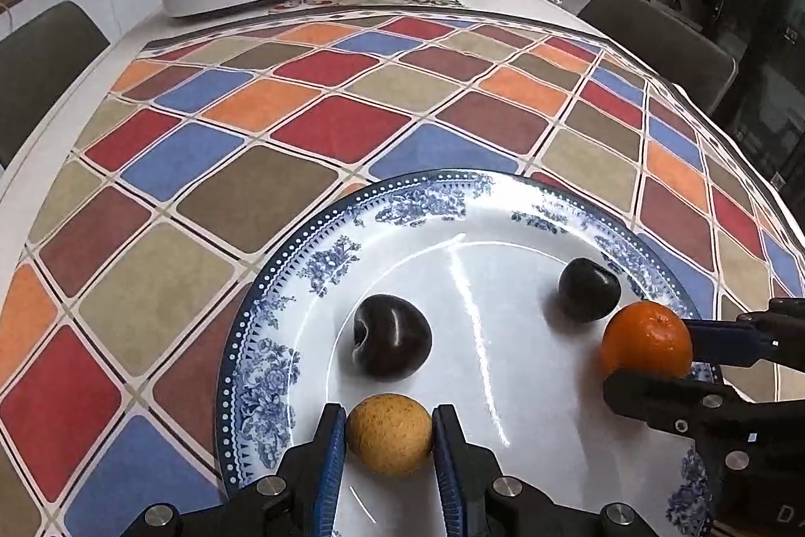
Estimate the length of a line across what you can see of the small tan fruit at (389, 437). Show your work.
Physical size ≈ 2.5 cm
Edge pixels: (389, 393), (389, 475)
Size in pixels = 475 - 393 = 82 px
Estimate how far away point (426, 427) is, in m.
0.109
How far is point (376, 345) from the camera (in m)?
0.122
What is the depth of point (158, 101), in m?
0.242
